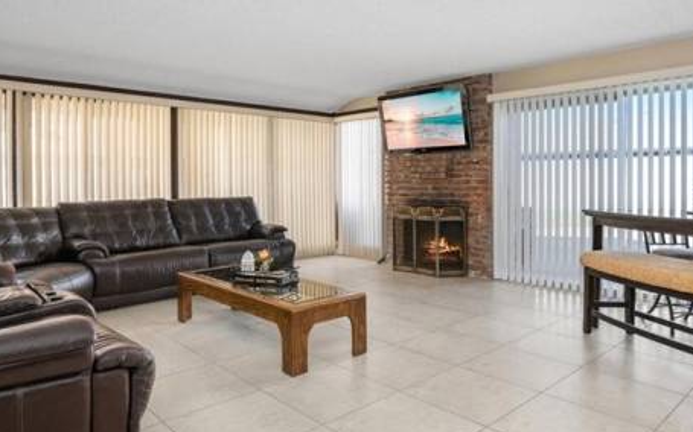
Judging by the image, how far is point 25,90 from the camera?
5.35 meters

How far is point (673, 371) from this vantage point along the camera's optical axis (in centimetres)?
306

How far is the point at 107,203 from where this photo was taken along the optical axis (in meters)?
5.42

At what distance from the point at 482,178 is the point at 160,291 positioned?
402 cm

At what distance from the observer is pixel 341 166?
27.1 feet

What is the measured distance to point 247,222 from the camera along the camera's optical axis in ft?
21.1

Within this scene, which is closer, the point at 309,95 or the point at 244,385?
the point at 244,385

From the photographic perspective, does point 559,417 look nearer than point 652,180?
Yes

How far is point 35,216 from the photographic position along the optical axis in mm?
4880

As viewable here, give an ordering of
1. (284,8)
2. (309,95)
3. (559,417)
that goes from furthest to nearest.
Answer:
(309,95)
(284,8)
(559,417)

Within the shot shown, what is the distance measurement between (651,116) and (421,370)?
3586mm

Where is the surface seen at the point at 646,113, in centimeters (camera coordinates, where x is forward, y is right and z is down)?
(470, 301, -104)

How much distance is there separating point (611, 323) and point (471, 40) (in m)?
2.78

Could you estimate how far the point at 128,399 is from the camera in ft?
7.20

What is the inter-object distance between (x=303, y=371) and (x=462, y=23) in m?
3.09

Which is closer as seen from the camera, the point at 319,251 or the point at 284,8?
the point at 284,8

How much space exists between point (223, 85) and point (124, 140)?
1450 millimetres

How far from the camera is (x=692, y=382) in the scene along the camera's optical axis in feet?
9.53

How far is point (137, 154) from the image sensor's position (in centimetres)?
625

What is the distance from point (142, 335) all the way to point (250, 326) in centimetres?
85

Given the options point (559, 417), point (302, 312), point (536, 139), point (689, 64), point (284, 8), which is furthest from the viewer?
point (536, 139)

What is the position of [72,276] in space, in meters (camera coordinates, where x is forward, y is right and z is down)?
(4.32, -2.44, 0.52)

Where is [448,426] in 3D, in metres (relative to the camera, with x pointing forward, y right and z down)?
(2.42, 0.50, 1.03)
